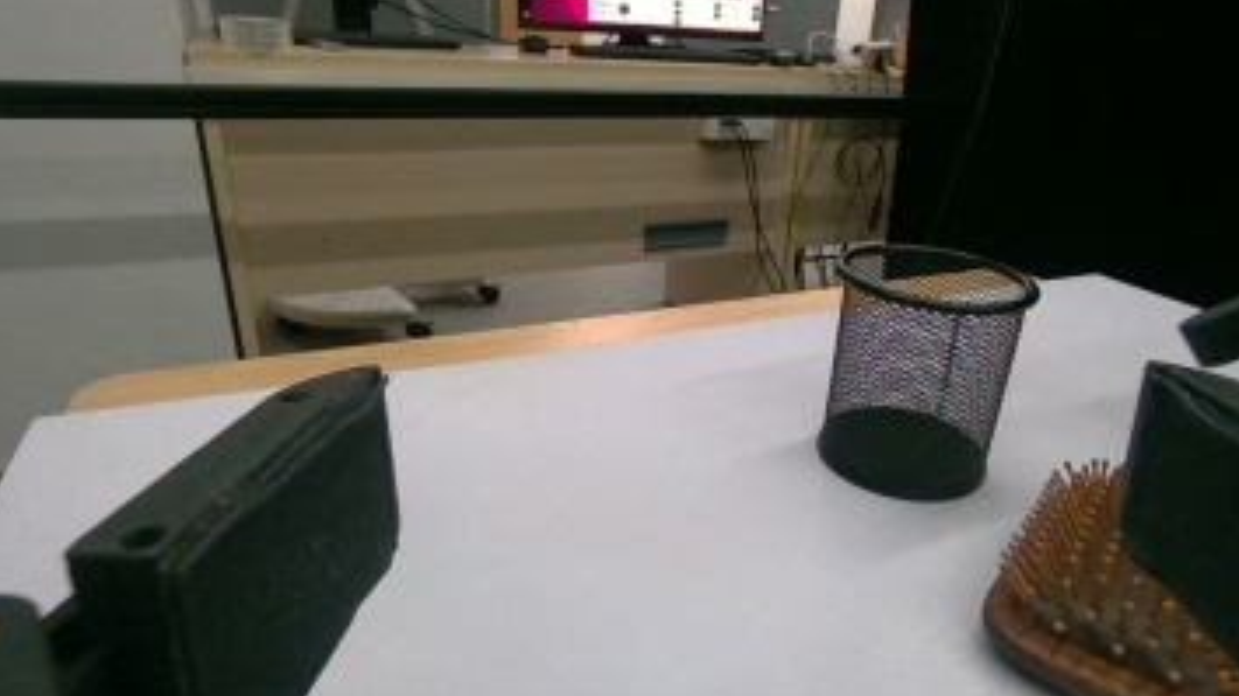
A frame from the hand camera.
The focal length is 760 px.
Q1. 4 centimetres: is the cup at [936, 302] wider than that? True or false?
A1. True

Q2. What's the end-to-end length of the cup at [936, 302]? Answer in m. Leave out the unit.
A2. 0.126

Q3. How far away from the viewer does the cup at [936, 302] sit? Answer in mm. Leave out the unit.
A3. 310

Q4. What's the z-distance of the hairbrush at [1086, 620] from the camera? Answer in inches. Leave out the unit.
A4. 9.5

